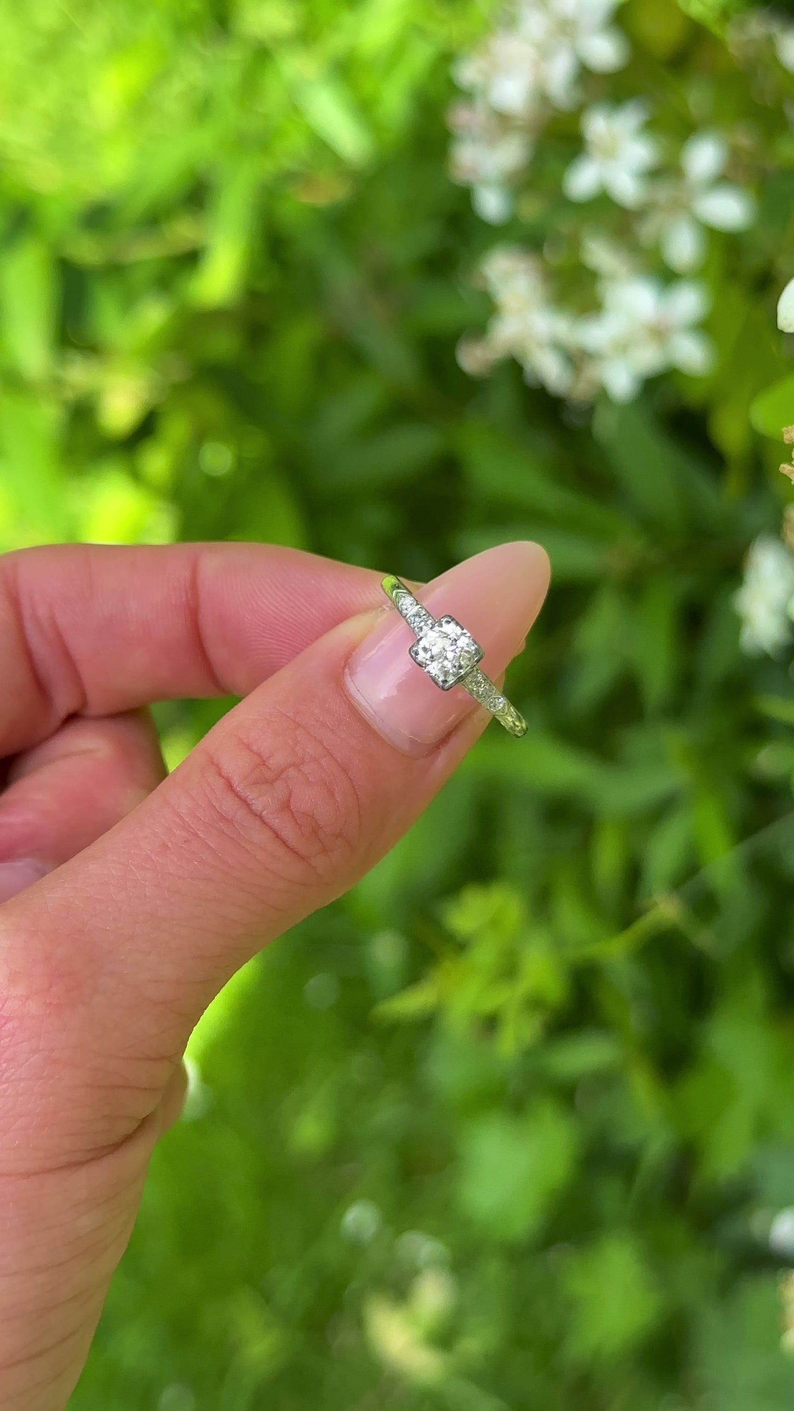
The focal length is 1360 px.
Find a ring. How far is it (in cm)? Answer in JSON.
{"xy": [450, 655], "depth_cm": 12.4}
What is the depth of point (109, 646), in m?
0.161
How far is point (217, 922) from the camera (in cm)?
12.1
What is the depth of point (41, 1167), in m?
0.119
